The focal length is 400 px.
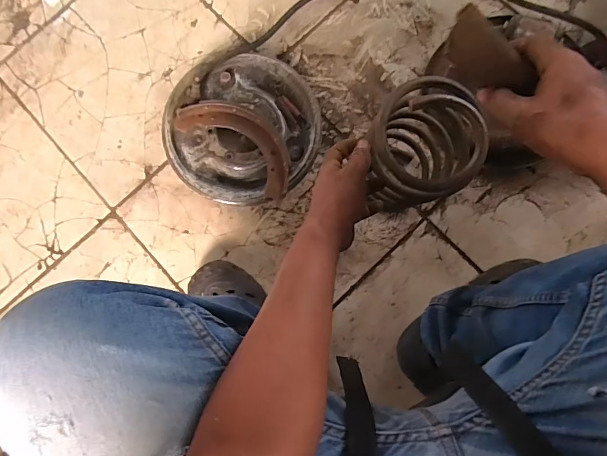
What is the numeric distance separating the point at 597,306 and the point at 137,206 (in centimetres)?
69.4

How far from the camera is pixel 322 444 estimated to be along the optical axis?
335 mm

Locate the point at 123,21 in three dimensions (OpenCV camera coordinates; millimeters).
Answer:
(-355, -406, 787)

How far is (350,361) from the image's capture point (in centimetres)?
45.1

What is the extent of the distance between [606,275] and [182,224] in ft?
2.028

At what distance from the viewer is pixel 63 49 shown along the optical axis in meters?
0.791

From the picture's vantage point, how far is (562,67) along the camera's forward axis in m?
0.299

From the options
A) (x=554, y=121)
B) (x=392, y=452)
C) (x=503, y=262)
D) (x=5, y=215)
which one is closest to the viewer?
(x=554, y=121)

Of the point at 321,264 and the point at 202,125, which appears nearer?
the point at 321,264

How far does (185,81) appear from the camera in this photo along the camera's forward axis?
27.58 inches

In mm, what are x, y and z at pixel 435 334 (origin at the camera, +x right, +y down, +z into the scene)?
(187, 151, 564)

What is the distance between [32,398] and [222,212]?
0.508 meters

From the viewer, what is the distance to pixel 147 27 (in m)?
0.785

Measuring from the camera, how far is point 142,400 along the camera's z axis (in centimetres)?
26.9

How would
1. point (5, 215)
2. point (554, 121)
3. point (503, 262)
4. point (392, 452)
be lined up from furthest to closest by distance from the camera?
point (5, 215) > point (503, 262) > point (392, 452) > point (554, 121)

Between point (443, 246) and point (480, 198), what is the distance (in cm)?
10.5

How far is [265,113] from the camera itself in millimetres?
715

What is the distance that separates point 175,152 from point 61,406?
1.696 feet

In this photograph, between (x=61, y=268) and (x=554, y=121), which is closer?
(x=554, y=121)

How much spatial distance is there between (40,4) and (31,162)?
1.086ft

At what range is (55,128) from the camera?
0.768m

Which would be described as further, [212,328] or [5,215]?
[5,215]

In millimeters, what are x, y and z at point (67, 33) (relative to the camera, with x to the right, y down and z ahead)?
(-469, -386, 795)
